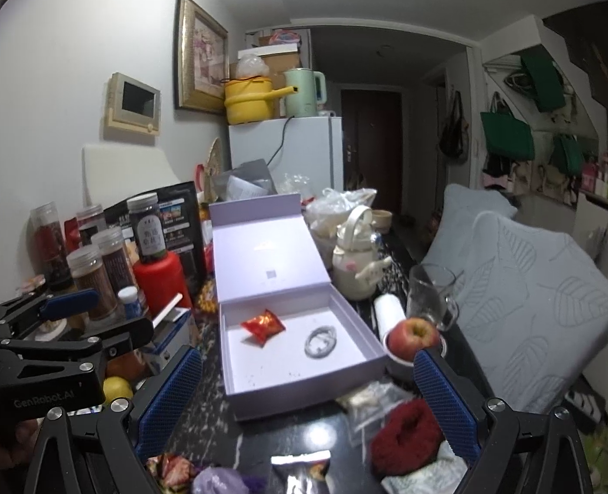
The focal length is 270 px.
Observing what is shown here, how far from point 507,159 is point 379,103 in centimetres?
245.9

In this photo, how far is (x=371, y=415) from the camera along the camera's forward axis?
0.273 meters

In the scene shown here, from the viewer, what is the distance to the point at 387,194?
12.743ft

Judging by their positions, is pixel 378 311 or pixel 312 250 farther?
pixel 312 250

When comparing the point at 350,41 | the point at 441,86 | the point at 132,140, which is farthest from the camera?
the point at 441,86

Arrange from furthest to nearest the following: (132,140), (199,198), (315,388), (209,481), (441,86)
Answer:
1. (441,86)
2. (199,198)
3. (132,140)
4. (315,388)
5. (209,481)

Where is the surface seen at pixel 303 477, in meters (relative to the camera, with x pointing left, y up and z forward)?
(0.002, -0.224, 0.191)

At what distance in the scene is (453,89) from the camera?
183.7 cm

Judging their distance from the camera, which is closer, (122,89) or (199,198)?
(122,89)

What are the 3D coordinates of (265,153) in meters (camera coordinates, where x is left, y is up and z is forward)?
(0.172, 0.422, 1.142)

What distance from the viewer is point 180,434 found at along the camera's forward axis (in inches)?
10.42

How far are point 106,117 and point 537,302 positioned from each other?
1013 millimetres

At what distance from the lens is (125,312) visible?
0.345 metres

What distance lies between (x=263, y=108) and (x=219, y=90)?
0.799ft

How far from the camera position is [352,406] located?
29.1 cm

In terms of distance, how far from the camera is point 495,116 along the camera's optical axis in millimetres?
1363

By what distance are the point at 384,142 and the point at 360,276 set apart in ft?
12.050

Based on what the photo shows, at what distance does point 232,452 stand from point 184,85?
101.7 centimetres

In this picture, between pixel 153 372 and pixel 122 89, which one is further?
pixel 122 89

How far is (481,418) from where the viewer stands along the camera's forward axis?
0.186 ft

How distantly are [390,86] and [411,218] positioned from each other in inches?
79.29

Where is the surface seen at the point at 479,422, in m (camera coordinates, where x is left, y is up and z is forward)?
(-0.054, -0.052, 0.056)

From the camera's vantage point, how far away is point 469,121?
1677 millimetres
